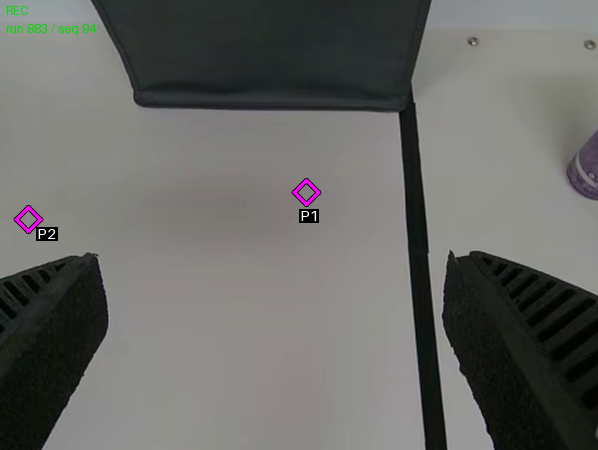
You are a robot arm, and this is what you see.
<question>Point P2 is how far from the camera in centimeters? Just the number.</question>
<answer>48.9</answer>
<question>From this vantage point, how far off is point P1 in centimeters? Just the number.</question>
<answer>49.9</answer>
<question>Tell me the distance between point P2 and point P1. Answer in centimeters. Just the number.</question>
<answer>27.5</answer>
